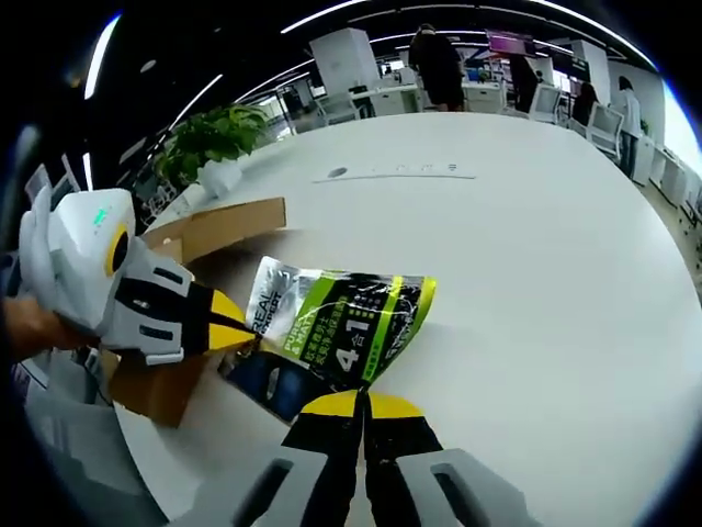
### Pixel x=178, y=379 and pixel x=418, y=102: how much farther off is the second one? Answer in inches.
82.4 inches.

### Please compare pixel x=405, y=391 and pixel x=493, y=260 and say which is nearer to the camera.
Pixel x=405, y=391.

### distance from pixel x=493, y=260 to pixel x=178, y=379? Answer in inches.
13.2 inches.

